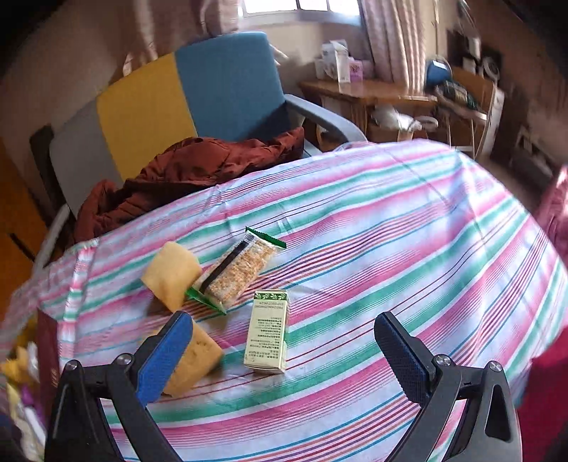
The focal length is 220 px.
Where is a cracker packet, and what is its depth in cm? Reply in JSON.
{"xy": [225, 279], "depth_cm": 22.7}
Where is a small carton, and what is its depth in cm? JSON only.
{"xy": [265, 352], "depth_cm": 16.3}
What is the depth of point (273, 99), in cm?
72.9
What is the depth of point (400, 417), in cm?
12.6
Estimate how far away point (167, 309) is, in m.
0.23
